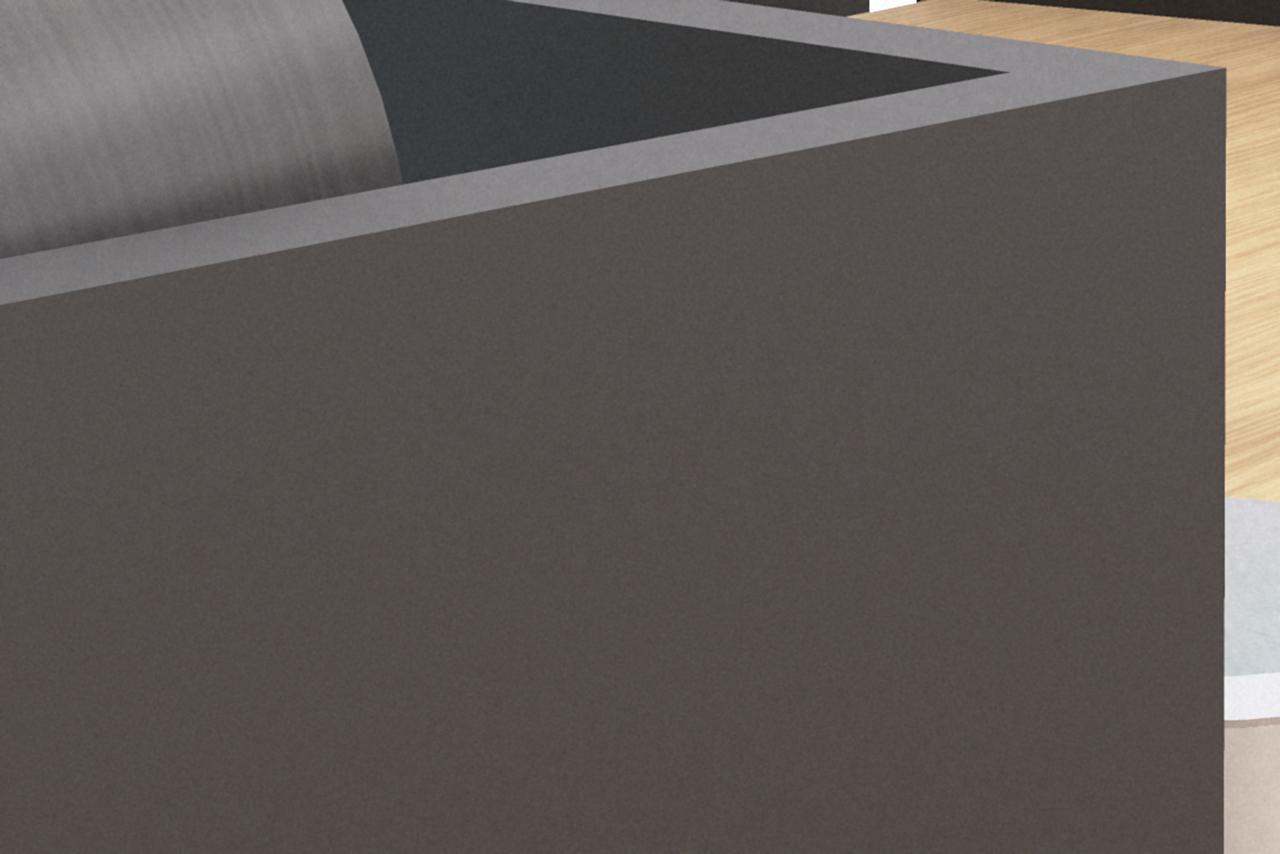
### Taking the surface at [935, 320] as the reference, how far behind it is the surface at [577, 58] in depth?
7.2 centimetres

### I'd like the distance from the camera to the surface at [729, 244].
28.4 centimetres

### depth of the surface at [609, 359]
27.9 centimetres

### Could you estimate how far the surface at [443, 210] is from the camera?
26.9 centimetres

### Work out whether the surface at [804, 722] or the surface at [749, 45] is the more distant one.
The surface at [749, 45]

